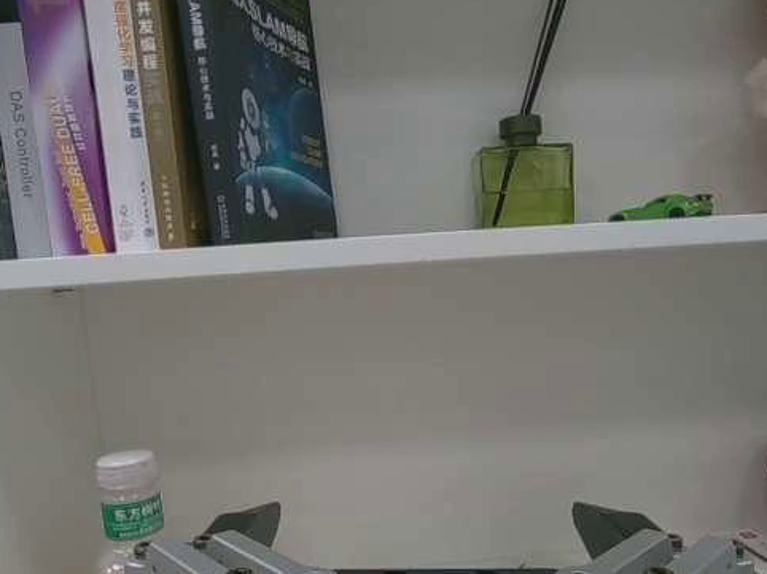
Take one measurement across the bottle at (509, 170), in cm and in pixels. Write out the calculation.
Actual size ≈ 9.3 cm
Edges: (474, 170), (572, 170)
Apparent size = 572 - 474 = 98 px
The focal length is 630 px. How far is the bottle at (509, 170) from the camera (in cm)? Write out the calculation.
Distance from the camera = focal length * actual size / apparent size = 630 * 9.3 / 98 = 59.8 cm
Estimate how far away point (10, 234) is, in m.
0.456
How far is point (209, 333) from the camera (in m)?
0.640
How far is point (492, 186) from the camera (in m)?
0.597
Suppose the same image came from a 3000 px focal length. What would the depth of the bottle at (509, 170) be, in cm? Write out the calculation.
Distance from the camera = focal length * actual size / apparent size = 3000 * 9.3 / 98 = 284.7 cm
